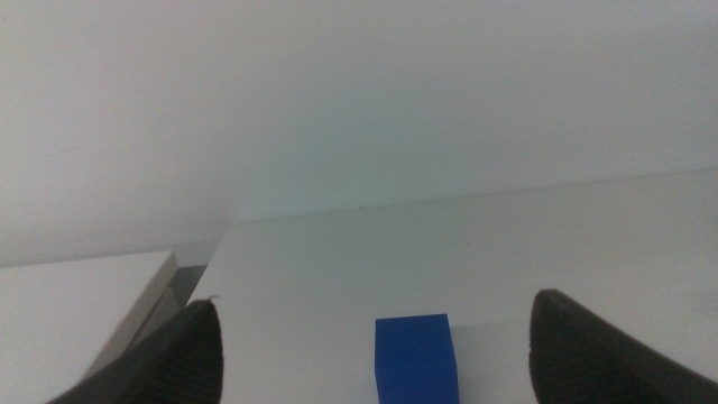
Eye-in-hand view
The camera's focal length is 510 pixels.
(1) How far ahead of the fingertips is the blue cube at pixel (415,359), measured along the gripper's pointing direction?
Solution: About 15.7 cm along the axis.
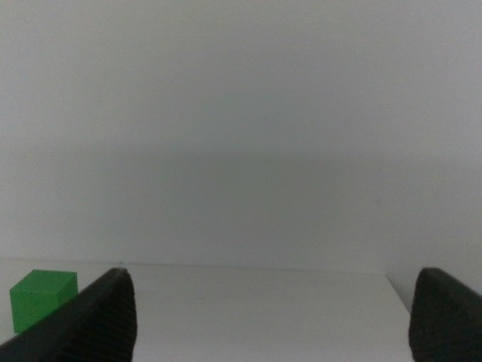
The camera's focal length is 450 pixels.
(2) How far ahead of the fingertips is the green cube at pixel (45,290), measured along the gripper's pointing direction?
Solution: About 30.7 cm along the axis.
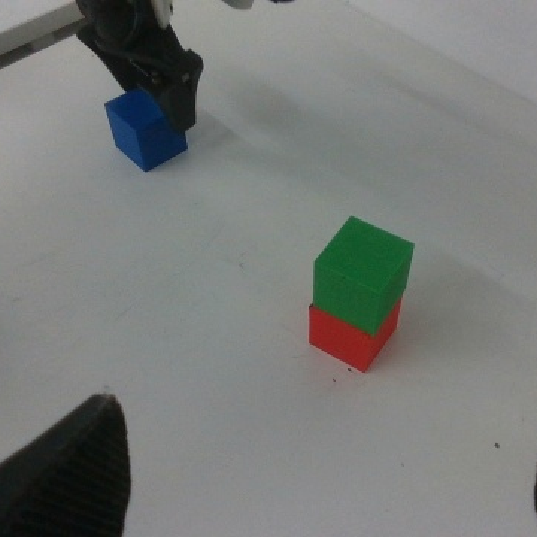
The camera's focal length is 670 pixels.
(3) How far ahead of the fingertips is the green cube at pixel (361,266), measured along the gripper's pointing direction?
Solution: About 31.4 cm along the axis.
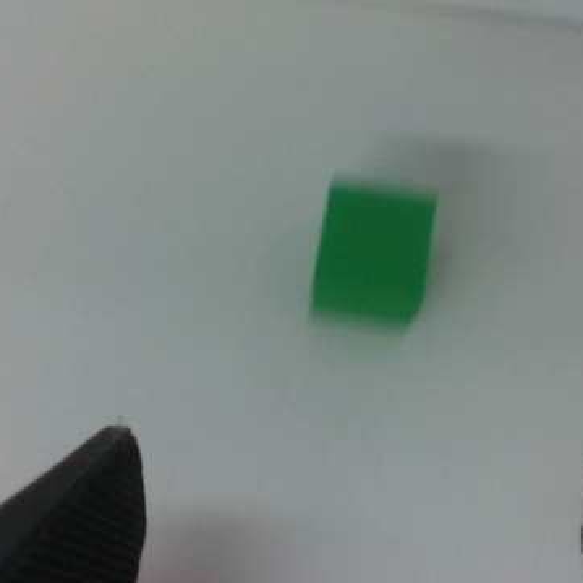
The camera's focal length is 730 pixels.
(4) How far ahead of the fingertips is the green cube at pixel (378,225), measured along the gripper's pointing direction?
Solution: About 21.5 cm along the axis.
